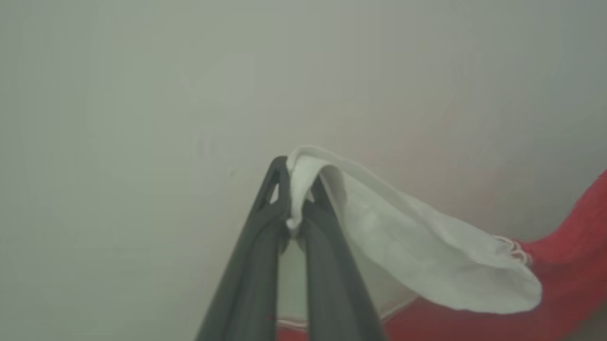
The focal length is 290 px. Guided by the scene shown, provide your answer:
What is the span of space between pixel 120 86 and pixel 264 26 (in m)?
0.161

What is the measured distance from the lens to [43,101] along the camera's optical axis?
0.265 metres

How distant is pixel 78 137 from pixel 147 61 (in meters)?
0.104

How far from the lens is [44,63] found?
258mm

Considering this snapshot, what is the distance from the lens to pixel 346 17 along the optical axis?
0.327m

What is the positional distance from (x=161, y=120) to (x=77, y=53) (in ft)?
0.321

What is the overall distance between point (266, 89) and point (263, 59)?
3.4 centimetres

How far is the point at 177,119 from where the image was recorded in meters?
0.322

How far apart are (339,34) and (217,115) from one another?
171mm

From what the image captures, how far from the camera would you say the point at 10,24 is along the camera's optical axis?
0.247 meters

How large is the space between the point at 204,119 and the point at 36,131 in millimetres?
158

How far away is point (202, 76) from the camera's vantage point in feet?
1.012

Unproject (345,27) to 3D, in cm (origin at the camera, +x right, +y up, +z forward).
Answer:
(4.9, 16.8, 33.1)

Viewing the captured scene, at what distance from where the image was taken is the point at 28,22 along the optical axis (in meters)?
0.251

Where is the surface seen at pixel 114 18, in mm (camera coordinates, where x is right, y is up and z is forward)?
(-184, 147, 267)

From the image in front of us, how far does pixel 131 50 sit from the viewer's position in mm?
279

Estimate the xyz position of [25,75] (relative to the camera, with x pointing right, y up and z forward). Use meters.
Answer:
(-0.258, 0.088, 0.256)

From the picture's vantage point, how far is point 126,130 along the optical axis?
305 millimetres
